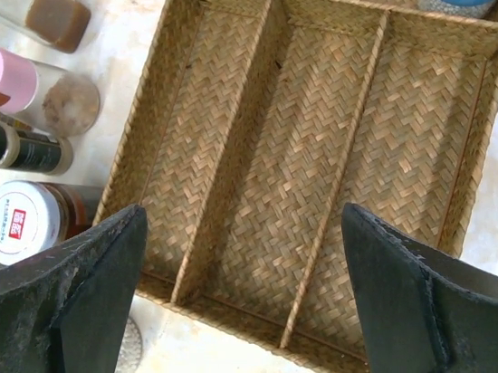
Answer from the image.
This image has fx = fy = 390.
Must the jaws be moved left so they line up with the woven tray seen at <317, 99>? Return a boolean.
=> False
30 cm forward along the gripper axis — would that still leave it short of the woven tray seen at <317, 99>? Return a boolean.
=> False
